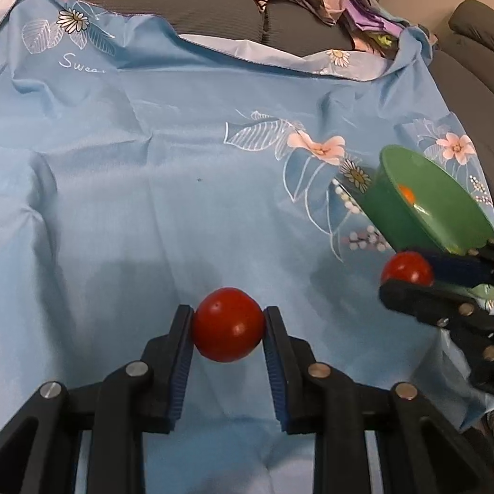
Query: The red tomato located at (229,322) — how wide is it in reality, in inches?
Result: 1.0in wide.
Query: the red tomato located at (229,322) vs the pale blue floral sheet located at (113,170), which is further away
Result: The pale blue floral sheet, by depth.
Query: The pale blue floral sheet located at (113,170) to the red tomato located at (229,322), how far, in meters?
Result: Roughly 0.202m.
